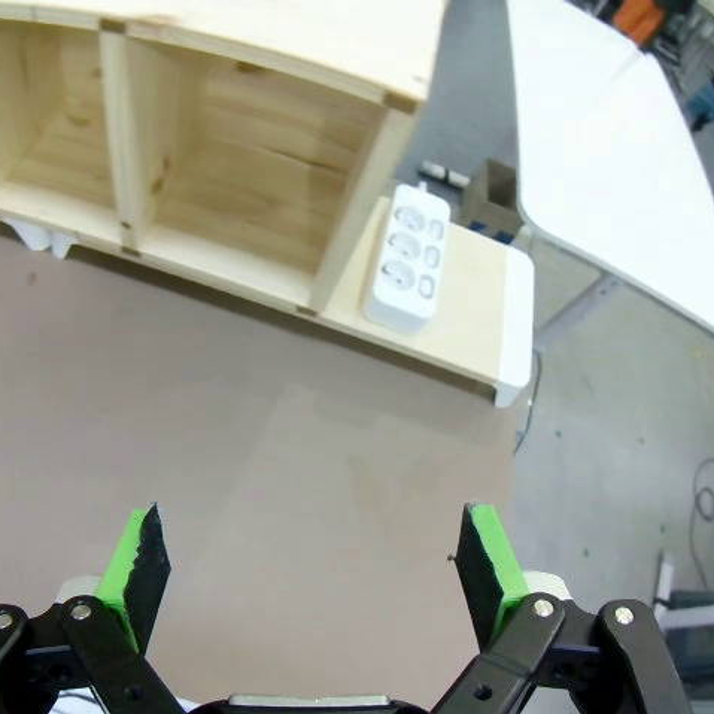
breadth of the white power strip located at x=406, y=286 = 7.2 centimetres.
